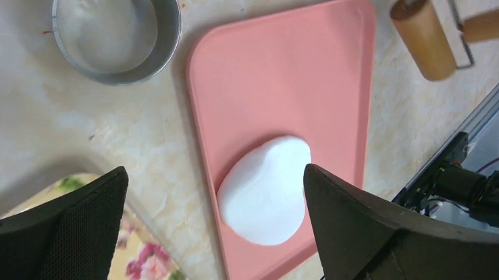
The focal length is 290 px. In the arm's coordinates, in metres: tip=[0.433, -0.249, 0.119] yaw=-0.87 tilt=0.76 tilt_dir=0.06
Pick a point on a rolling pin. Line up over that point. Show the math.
Rolling pin: at (412, 12)
Going straight down, the gripper lands at: (157, 128)
Gap right in the picture ≈ 0.203 m
Gap up in the picture ≈ 0.092 m
Picture right, in the arm's axes = (cos(yaw), sin(yaw)) = (cos(-0.87), sin(-0.87)) = (0.645, -0.764)
Picture up, in the arm's axes = (-sin(yaw), cos(yaw)) = (0.764, 0.645)
Move = gap right × picture right + gap up × picture up = 0.203 × (0.645, -0.764) + 0.092 × (0.764, 0.645) = (0.201, -0.096) m
Target = tip + move = (0.433, -0.249) + (0.201, -0.096) = (0.634, -0.345) m
Length of the move = √(0.201² + (-0.096)²) = 0.223 m
Lined up to begin with (within 0.02 m)? 0.223 ≥ 0.02, so no
